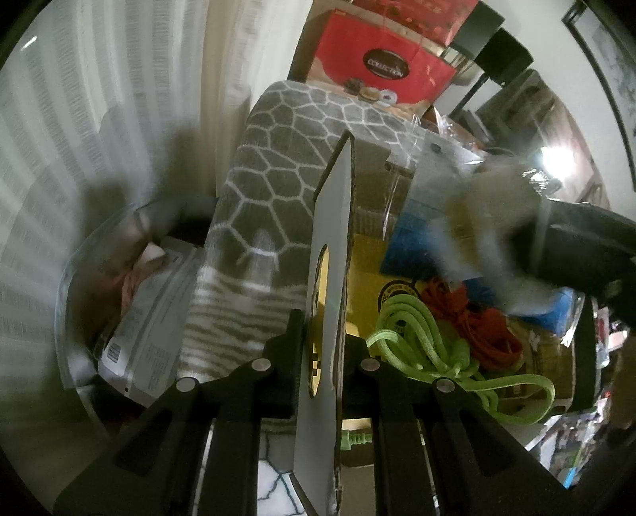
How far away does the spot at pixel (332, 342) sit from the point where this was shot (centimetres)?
About 7.8 cm from the camera.
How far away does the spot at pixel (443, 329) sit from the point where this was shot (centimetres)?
About 12.7 cm from the camera.
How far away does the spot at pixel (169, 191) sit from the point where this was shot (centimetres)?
About 36.5 cm from the camera.
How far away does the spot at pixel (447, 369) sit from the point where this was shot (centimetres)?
About 10.4 cm from the camera.
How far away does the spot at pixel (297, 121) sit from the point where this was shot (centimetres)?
About 19.8 cm from the camera.
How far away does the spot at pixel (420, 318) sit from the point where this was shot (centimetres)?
About 12.1 cm from the camera.
